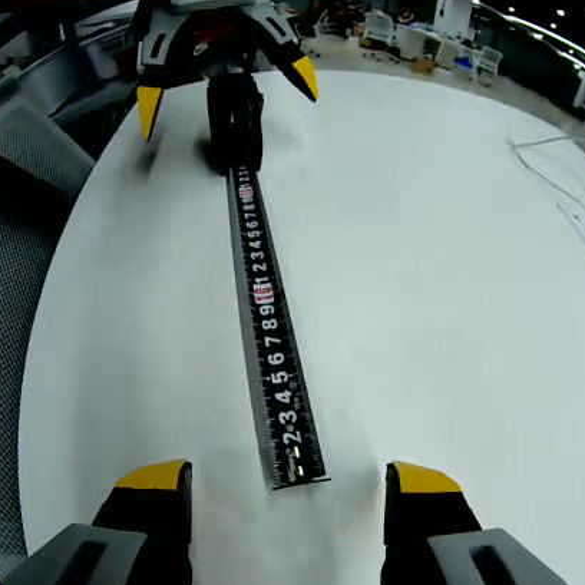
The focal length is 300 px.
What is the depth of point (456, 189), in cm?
24.7
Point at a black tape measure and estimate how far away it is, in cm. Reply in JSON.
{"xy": [287, 433], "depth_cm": 13.4}
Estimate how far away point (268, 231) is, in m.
0.20
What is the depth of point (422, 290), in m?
0.19
